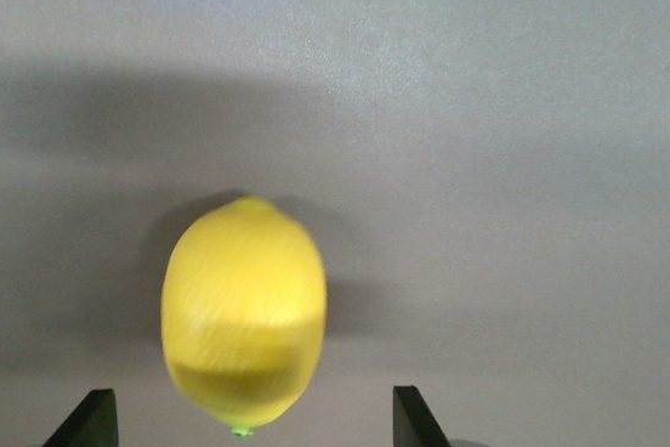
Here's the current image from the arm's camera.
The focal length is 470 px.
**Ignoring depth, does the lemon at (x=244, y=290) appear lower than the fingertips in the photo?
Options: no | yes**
no

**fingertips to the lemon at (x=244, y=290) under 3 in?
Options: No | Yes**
Yes

